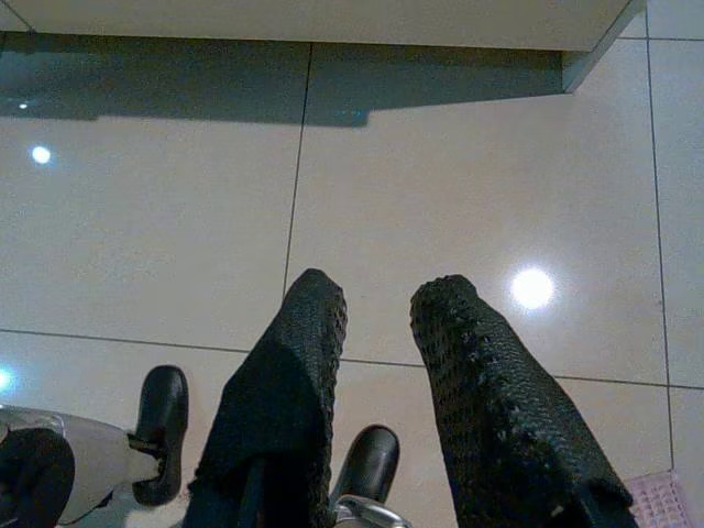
Compare the depth of pixel (103, 473) and pixel (459, 362); which is closer to the camera?
Pixel (459, 362), I think.
Using depth, how far is pixel (306, 303) from pixel (459, 362)? I need it in cm.
~2.9 cm
Which is the more distant of pixel (306, 303) and pixel (268, 138)?
Pixel (268, 138), it's more distant.
How far from pixel (312, 339) is pixel (268, 138)? I need it in cm.
71.0 cm
In this picture, how far from the camera is pixel (572, 72)? I need it in cm.
Looks like 70.3 cm.
